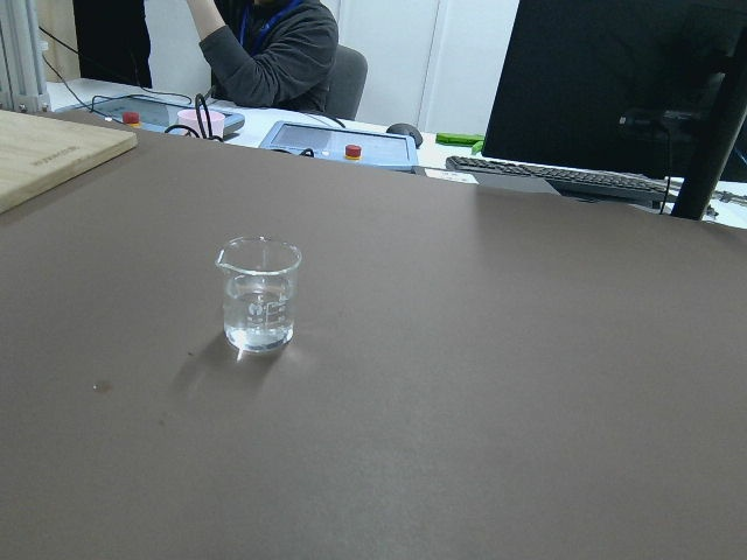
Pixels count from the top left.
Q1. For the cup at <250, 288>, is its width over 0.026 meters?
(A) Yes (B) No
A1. A

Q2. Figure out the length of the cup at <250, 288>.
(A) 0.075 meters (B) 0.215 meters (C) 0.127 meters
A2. A

